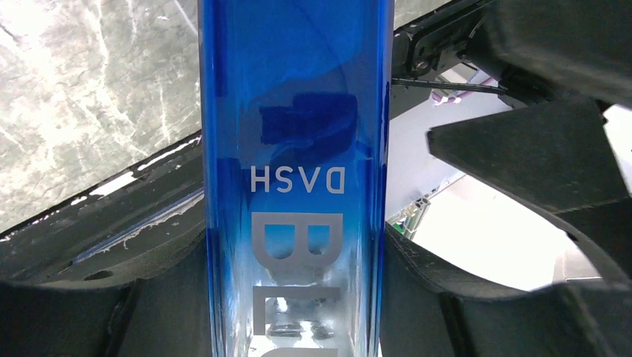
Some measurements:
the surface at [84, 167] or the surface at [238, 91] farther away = surface at [84, 167]
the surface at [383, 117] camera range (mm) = 99
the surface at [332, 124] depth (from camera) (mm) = 97
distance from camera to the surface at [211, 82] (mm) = 95
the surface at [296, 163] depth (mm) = 98
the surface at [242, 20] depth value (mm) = 91
